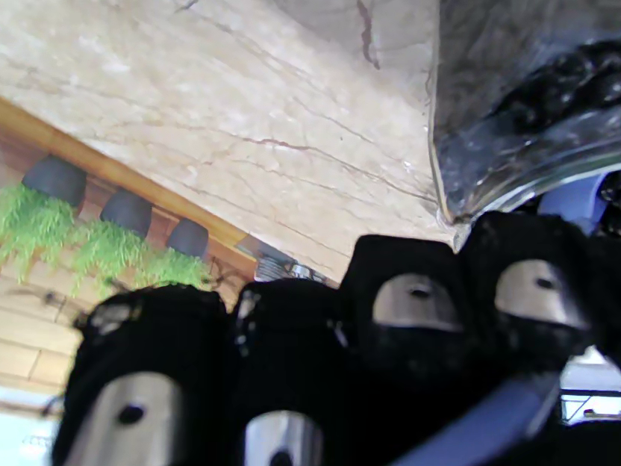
Of the point at [527, 286] and the point at [19, 452], the one in front from the camera's view is the point at [527, 286].
The point at [36, 272] is more remote from the camera than the point at [472, 311] by 35 cm.
Looking through the camera, the point at [19, 311] is about 42 cm away.
